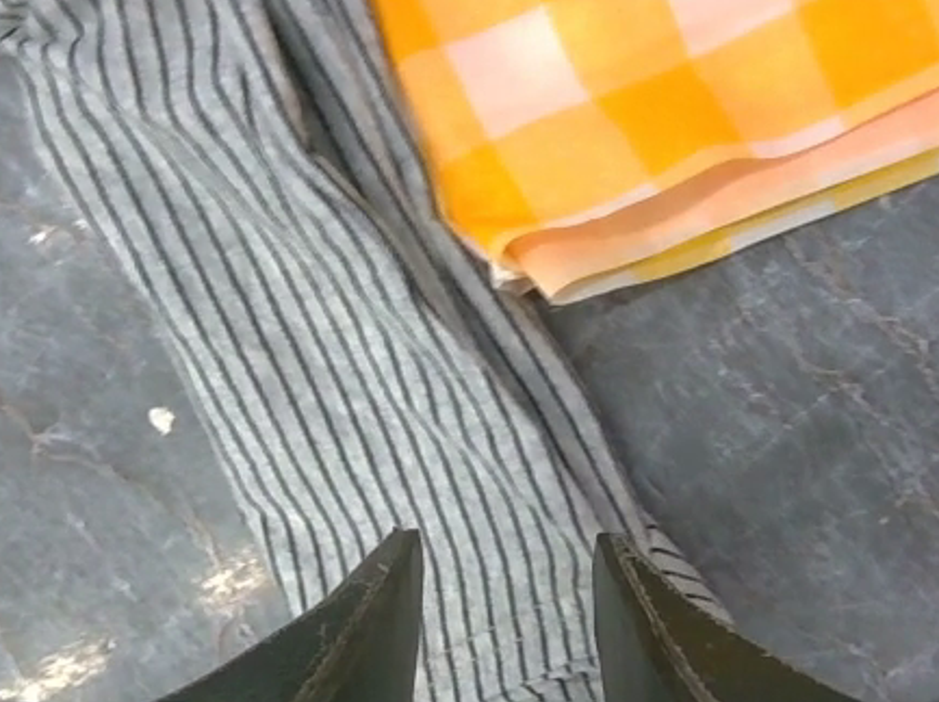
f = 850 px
<question>What is the distance between the camera and the striped garment at (215, 115)?</question>
<answer>Approx. 18.0 centimeters</answer>
<question>How far to the left or right of where the gripper is pointing is the striped garment at (215, 115)?</question>
<answer>Left 6.2 centimeters</answer>
